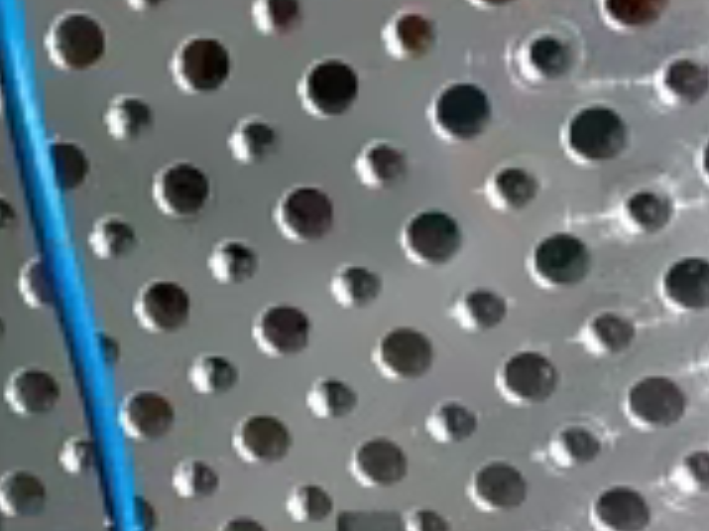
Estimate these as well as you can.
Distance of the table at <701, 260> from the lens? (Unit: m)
Roughly 0.243 meters from the viewpoint.
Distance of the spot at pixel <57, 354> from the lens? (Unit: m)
Roughly 0.248 meters from the viewpoint.
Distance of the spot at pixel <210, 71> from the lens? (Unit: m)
Roughly 0.239 meters from the viewpoint.
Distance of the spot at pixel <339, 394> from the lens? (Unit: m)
Roughly 0.252 meters from the viewpoint.
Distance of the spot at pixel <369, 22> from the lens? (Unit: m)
Roughly 0.231 meters from the viewpoint.
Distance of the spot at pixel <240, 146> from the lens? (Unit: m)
Roughly 0.239 meters from the viewpoint.
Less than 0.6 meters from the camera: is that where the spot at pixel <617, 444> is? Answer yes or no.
yes
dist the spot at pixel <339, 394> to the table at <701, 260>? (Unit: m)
Roughly 0.061 meters in a straight line.
